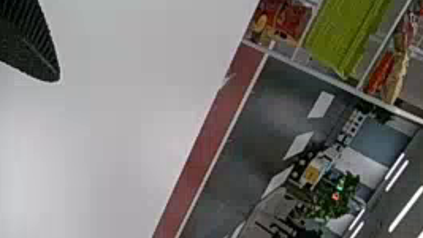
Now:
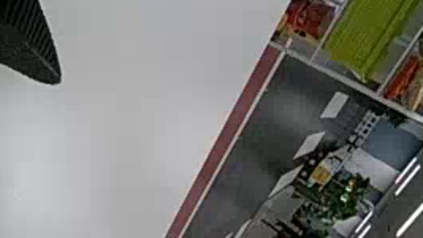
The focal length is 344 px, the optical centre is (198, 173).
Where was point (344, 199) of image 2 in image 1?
[336, 197]
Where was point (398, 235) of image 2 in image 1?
[390, 231]
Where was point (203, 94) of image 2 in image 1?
[179, 91]
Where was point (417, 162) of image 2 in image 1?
[405, 158]
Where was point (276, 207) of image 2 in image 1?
[269, 208]
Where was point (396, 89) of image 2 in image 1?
[375, 84]
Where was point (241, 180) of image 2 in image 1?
[232, 183]
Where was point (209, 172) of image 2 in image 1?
[200, 176]
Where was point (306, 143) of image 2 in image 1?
[295, 144]
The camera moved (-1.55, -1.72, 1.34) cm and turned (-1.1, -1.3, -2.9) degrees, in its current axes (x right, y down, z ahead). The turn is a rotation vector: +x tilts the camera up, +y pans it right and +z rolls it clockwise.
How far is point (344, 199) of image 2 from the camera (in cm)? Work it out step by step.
Match in image 1: (336, 197)
Lens distortion: small
Corrected for the turn = (336, 197) rotated by (1.1, 1.3, 2.9) degrees = (344, 198)
Disparity in y = 198 − 199 = -1 px, too small to triangulate
Depth by eye ≈ 847.7 cm
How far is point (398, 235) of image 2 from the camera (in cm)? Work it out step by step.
Match in image 1: (390, 231)
Lens distortion: small
Corrected for the turn = (390, 231) rotated by (1.1, 1.3, 2.9) degrees = (397, 235)
Disparity in x = 397 − 398 = -1 px, too small to triangulate
Depth by eye ≈ 743.6 cm
